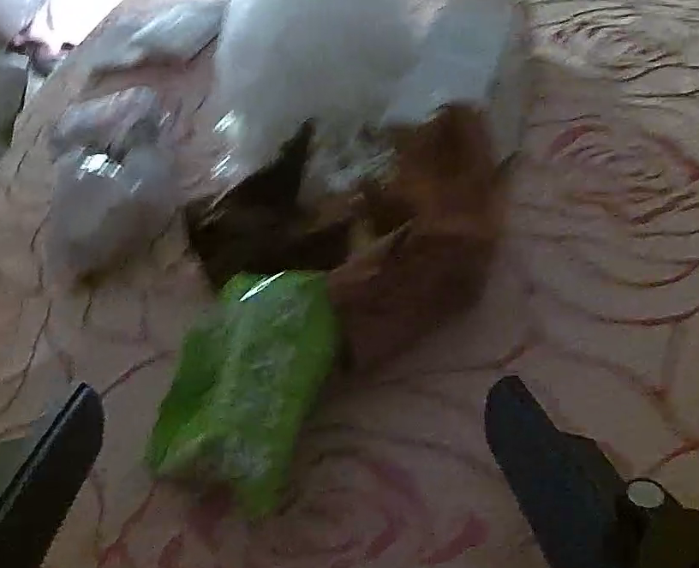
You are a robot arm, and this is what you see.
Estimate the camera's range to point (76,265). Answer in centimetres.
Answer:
17.8 cm from the camera.
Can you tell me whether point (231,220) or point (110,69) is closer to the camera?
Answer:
Point (231,220), I think.
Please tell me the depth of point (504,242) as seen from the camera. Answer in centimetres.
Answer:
It's roughly 16.6 cm from the lens.
